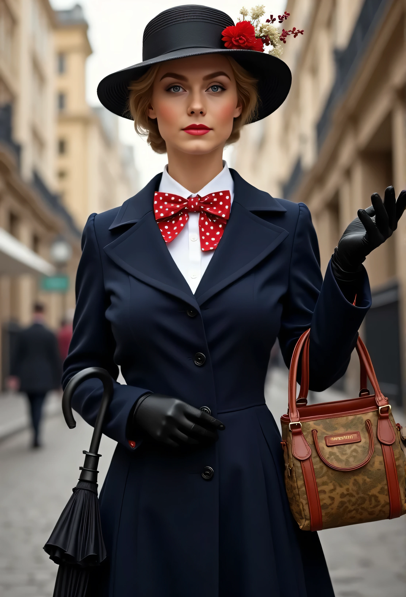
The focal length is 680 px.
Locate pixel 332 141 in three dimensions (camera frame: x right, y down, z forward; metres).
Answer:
(3.23, -3.93, 16.86)

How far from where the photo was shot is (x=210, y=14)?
1.99 meters

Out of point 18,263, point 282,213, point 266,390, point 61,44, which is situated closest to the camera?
point 282,213

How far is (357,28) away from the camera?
13891mm

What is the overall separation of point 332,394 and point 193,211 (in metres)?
13.6

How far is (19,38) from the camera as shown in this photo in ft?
78.4

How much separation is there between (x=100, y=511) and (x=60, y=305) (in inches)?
1268

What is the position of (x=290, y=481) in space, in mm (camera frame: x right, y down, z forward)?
(224, 467, 1729)

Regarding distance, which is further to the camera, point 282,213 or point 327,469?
point 282,213

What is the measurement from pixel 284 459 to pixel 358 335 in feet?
1.28

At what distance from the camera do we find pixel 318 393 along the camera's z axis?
559 inches

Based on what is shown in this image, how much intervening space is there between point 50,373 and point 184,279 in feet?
27.9

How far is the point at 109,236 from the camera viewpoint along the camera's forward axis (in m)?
2.03

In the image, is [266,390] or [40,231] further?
[40,231]

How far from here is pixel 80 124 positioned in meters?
49.2

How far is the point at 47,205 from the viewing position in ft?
91.5

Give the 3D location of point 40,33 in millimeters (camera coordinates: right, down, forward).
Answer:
(-6881, -11208, 28609)

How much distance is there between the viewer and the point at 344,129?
612 inches

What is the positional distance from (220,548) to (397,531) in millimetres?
3684

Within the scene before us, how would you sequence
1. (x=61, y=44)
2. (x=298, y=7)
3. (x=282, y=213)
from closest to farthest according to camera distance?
(x=282, y=213) → (x=298, y=7) → (x=61, y=44)

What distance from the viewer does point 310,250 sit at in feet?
6.56

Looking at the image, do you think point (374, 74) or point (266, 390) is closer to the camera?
point (374, 74)

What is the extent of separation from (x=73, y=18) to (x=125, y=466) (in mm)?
52568
